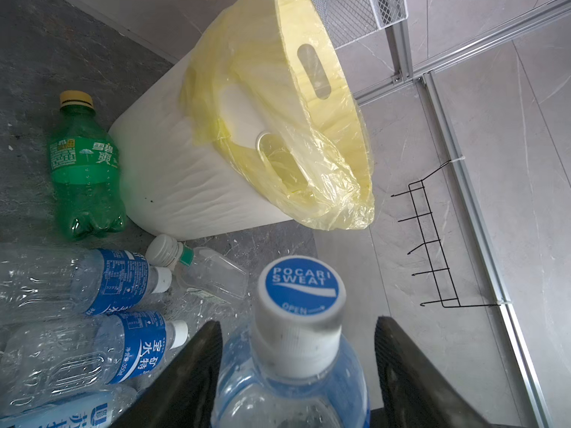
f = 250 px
Q1. Are my finger tips less than 17 centimeters off from the blue label at 117,281? Return a boolean.
A1. False

